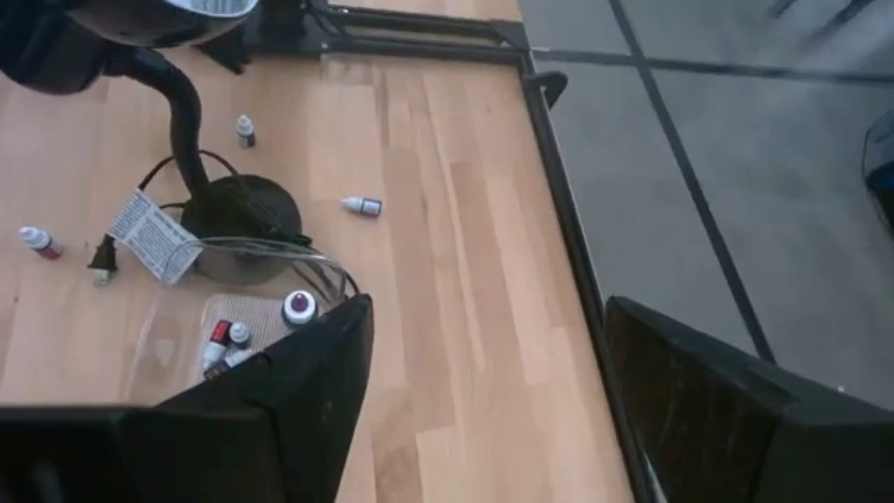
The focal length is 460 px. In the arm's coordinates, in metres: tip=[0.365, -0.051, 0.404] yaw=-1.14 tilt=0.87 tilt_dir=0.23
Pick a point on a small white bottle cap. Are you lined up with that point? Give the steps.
Small white bottle cap: at (299, 306)
Where the gripper would land if lowered straight down: (358, 452)
Gap right in the image: about -0.071 m
Gap up in the image: about 0.112 m
Image right, in the arm's axes = (cos(yaw), sin(yaw)) = (cos(-1.14), sin(-1.14)) = (0.418, -0.909)
Image up, in the arm's axes = (-sin(yaw), cos(yaw)) = (0.909, 0.418)
Move = gap right * image right + gap up * image up = -0.071 * (0.418, -0.909) + 0.112 * (0.909, 0.418) = (0.072, 0.111) m
Goal = tip + move = (0.365, -0.051) + (0.072, 0.111) = (0.437, 0.060) m
Distance to move = sqrt(0.072^2 + 0.111^2) = 0.132 m
Lined up (within 0.02 m)? 0.132 >= 0.02, so no
